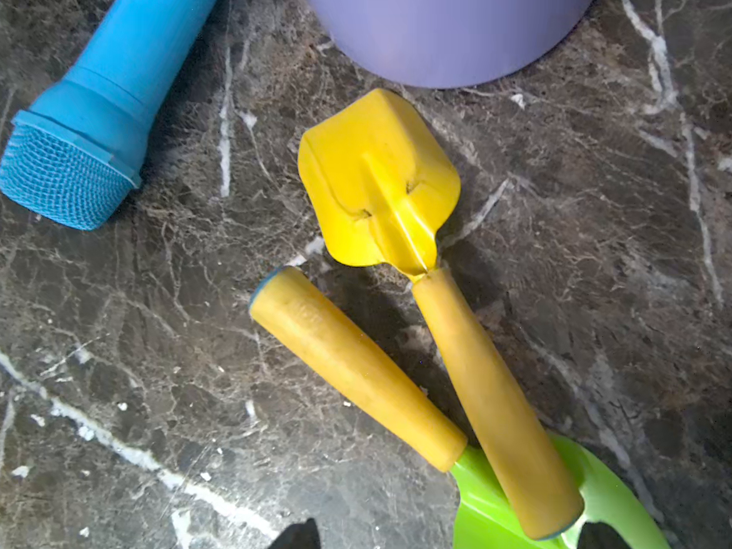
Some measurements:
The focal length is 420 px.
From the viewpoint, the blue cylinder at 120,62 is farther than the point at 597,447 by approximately 0.070 m.
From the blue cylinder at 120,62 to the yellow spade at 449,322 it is 0.194 m.
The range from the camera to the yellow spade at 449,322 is 0.160 m.
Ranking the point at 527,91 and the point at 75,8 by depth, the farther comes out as the point at 75,8.
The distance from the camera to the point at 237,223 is 0.233 m.
